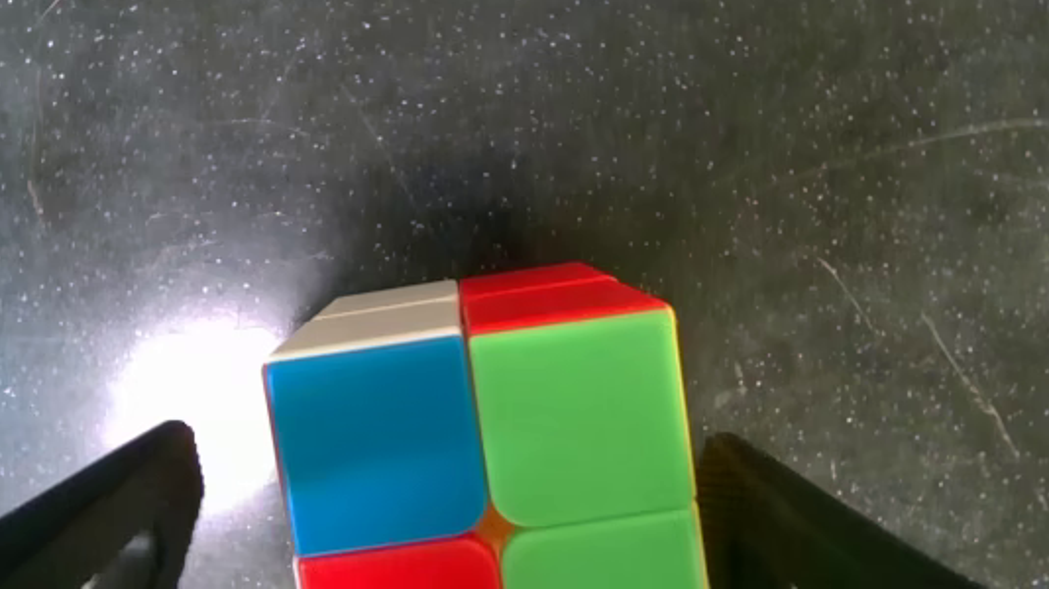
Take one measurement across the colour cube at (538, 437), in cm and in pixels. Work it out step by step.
Actual size: about 4.8 cm
Endpoints: (280, 469), (686, 420)
Size in pixels = sqrt((686 - 280)^2 + (469 - 420)^2) = 409 px
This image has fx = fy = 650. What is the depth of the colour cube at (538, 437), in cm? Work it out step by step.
Distance from the camera = focal length * actual size / size in pixels = 650 * 4.8 / 409 = 7.6 cm
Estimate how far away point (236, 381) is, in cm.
12.6
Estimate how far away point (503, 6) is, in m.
0.12
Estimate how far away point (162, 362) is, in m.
0.13
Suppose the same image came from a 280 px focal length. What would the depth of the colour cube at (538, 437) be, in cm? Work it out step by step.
Distance from the camera = focal length * actual size / size in pixels = 280 * 4.8 / 409 = 3.3 cm
